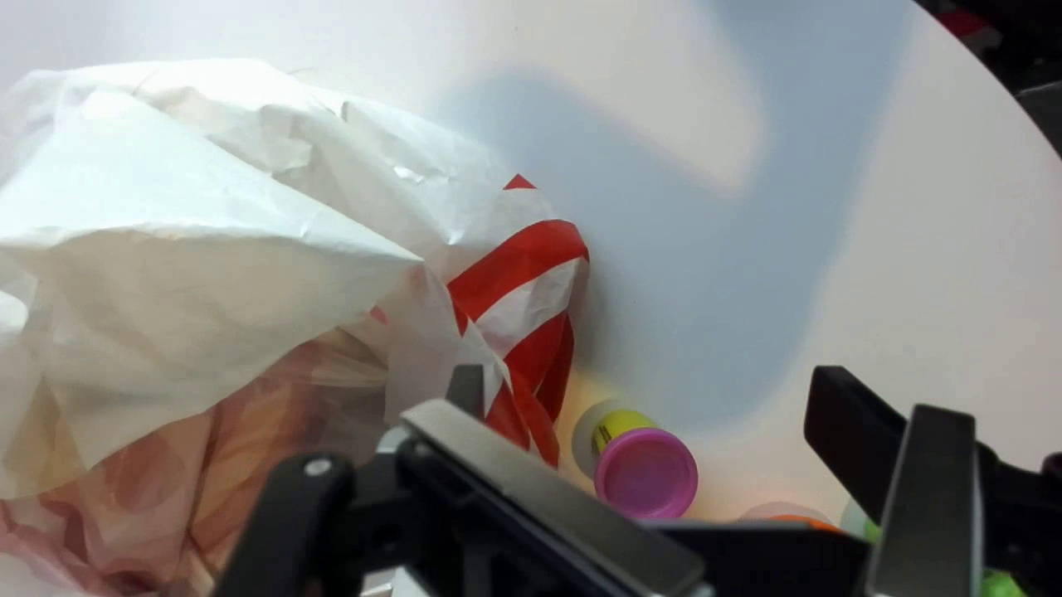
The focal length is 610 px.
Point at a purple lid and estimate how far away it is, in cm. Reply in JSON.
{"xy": [647, 465], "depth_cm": 28.2}
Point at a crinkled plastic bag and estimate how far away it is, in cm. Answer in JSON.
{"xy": [278, 251], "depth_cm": 19.0}
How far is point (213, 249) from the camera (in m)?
0.183
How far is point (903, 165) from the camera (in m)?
0.338
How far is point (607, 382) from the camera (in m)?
0.349
